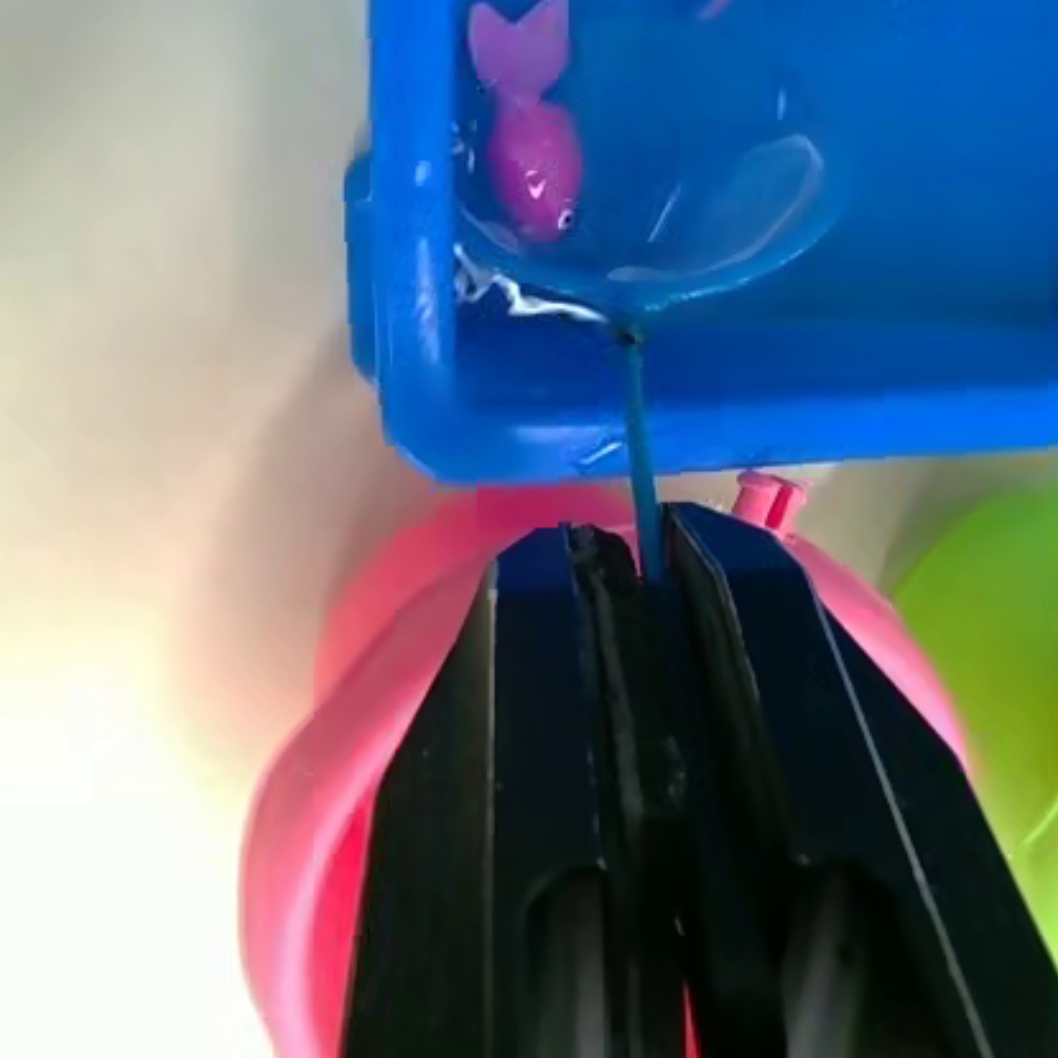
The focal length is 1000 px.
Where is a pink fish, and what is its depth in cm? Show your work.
Position in the image: (521, 54)
Endpoints: (518, 22), (537, 240)
Size in the image = √((537 - 518)² + (240 - 22)²) = 219 px
Physical size ≈ 3.8 cm
Depth = focal length · physical size / size in the image = 1000 · 3.8 / 219 = 17.4 cm
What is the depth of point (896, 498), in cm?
23.1
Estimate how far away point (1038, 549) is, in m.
0.212
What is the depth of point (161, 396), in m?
0.196
